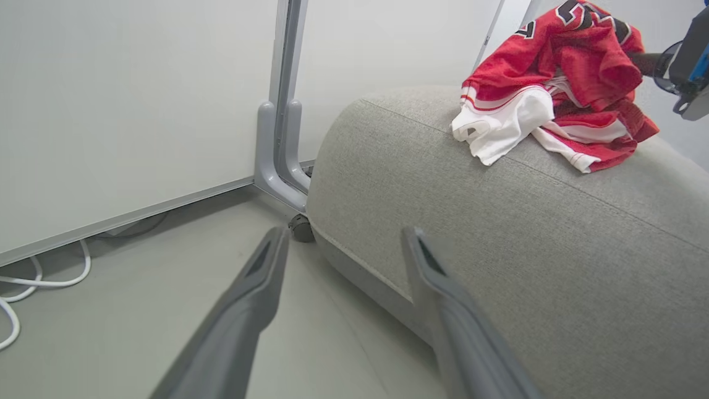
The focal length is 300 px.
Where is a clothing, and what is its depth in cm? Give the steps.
Location: (565, 80)
Edge pixels: (495, 162), (640, 34)
Size in the image = √((640 - 495)² + (162 - 34)²) = 193 px
Physical size ≈ 20.1 cm
Distance = focal length × physical size / size in the image = 300 × 20.1 / 193 = 31.2 cm
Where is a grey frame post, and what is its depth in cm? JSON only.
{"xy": [280, 154], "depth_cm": 71.8}
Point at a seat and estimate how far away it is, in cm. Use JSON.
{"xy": [577, 259], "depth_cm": 27.8}
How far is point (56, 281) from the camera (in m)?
0.443
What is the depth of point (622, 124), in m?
0.304
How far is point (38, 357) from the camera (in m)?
0.357
